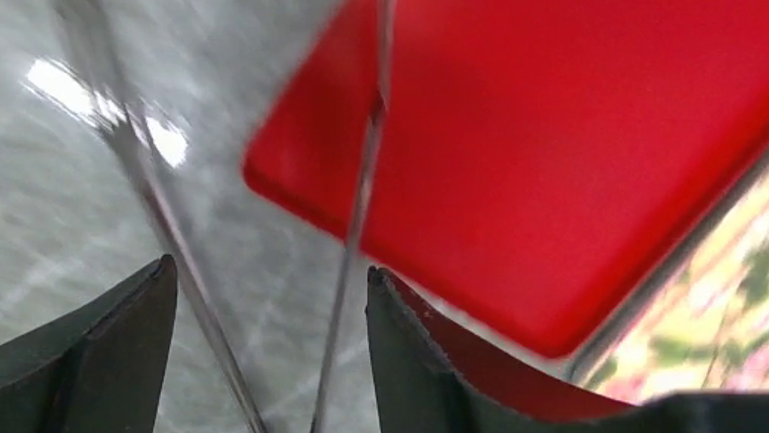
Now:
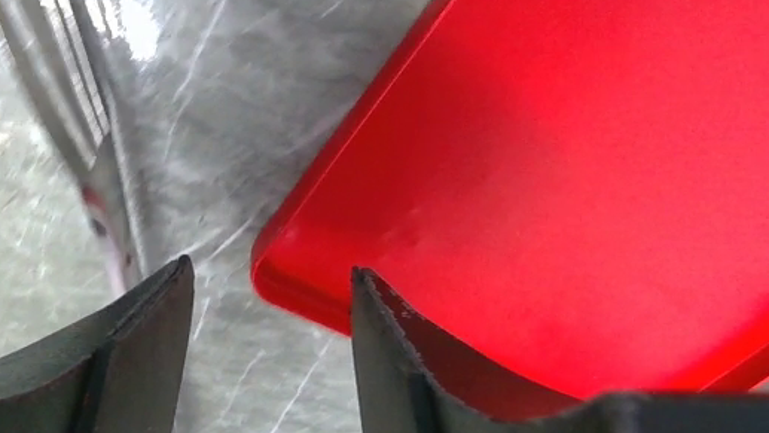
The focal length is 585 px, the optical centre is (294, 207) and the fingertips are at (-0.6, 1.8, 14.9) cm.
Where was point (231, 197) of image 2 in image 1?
[228, 110]
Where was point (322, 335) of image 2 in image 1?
[293, 234]
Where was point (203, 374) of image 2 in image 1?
[200, 273]
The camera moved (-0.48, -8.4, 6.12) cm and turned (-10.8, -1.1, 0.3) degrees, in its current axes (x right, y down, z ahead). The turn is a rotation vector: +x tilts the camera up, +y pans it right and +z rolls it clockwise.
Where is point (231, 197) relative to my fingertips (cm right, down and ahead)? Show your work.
Match in image 1: (228, 110)
Lens distortion: small
With the camera's turn undone = (228, 110) rotated by (10.8, 1.1, -0.3) degrees = (235, -8)
Parallax in y = -8 - 197 = -205 px
Pixels from centre = -8 - 207 = -215 px
Depth = (focal length × move down - pixels from centre × move ahead) / parallax = (585 × (-8.4) - (-215) × 6.12) / (-205) = (-4914 - (-1315.8)) / (-205) = -3598.2 / (-205) = 17.6 cm
Right of the camera = (x - centre x) × depth / focal length = (231 - 294) × 17.6 / 585 = -1.9 cm
Down from the camera = (y - centre y) × depth / focal length = (197 - 207) × 17.6 / 585 = -0.3 cm
From the fingertips = (right, down, depth) - fingertips = (-1.9, -0.3, 17.6) - (-0.6, 1.8, 14.9) = (-1.3, -2.1, 2.7) cm
Is that point where the fingertips would close? no
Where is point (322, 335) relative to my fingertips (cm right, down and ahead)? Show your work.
Match in image 1: (293, 234)
Lens distortion: small
With the camera's turn undone = (293, 234) rotated by (10.8, 1.1, -0.3) degrees = (304, 123)
Parallax in y = 123 - 335 = -212 px
Pixels from centre = 123 - 207 = -84 px
Depth = (focal length × move down - pixels from centre × move ahead) / parallax = (585 × (-8.4) - (-84) × 6.12) / (-212) = (-4914 - (-514.08)) / (-212) = -4399.92 / (-212) = 20.8 cm
Right of the camera = (x - centre x) × depth / focal length = (322 - 294) × 20.8 / 585 = 1.0 cm
Down from the camera = (y - centre y) × depth / focal length = (335 - 207) × 20.8 / 585 = 4.6 cm
From the fingertips = (right, down, depth) - fingertips = (1.0, 4.6, 20.8) - (-0.6, 1.8, 14.9) = (1.6, 2.8, 5.9) cm
Is that point where the fingertips would close? no
